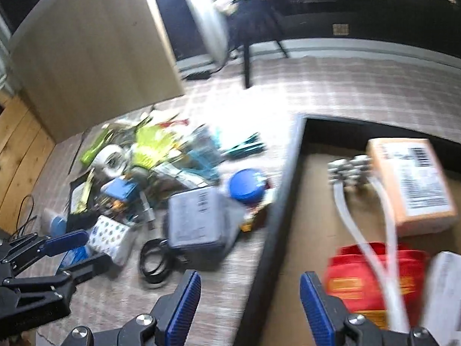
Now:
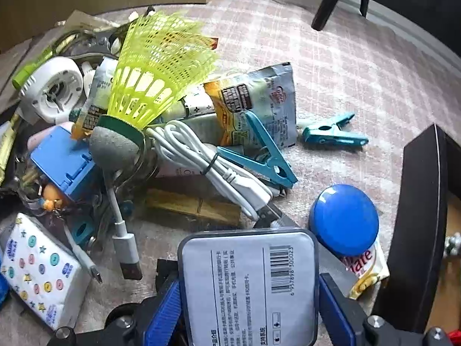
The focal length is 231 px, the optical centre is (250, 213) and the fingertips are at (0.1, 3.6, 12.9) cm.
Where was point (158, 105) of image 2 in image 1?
[156, 158]
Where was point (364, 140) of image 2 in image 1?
[261, 144]
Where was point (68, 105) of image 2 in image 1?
[120, 168]
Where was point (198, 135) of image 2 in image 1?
[175, 166]
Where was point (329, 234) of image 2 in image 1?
[235, 193]
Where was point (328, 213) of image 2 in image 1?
[234, 183]
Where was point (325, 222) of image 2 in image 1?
[232, 188]
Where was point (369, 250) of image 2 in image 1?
[263, 197]
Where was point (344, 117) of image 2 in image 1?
[252, 136]
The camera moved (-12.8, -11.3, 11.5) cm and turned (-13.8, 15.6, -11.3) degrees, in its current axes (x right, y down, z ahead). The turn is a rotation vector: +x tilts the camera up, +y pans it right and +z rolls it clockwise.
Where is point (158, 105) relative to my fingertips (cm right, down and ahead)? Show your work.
Match in image 1: (156, 158)
Lens distortion: too large to triangulate
Estimated depth ≈ 9.9 cm
Right of the camera ≈ -4.6 cm
Down from the camera ≈ -5.4 cm
Offset = (right, down, depth) - fingertips = (-4.6, -5.4, 9.9) - (0.1, 3.6, 12.9) = (-4.7, -9.0, -3.0) cm
Between the fingers? no
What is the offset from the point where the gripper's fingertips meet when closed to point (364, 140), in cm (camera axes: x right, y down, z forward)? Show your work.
Match in image 1: (261, 144)
Lens distortion: too large to triangulate
Estimated depth ≈ 15.8 cm
Right of the camera ≈ 8.9 cm
Down from the camera ≈ -5.8 cm
Offset = (right, down, depth) - fingertips = (8.9, -5.8, 15.8) - (0.1, 3.6, 12.9) = (8.8, -9.4, 2.9) cm
Between the fingers? no
